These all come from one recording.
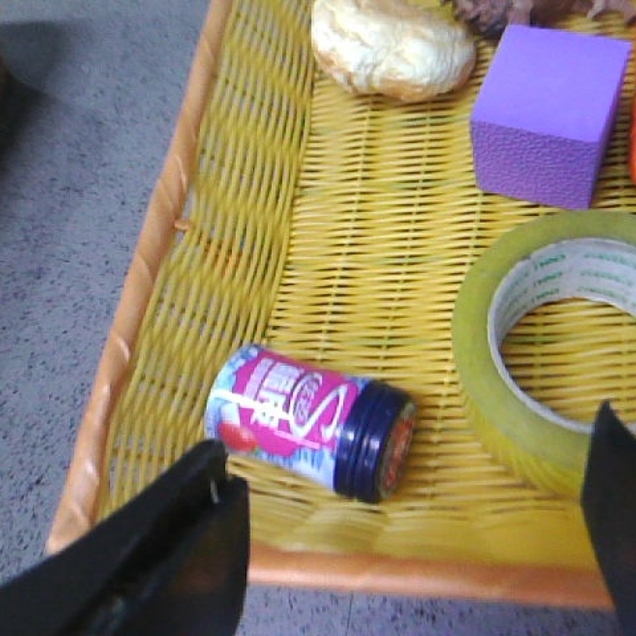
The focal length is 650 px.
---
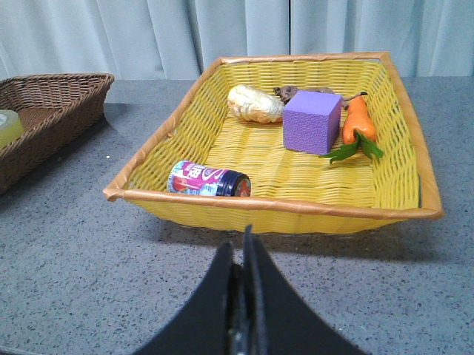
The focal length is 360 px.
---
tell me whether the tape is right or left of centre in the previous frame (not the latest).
Right
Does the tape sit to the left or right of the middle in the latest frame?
Left
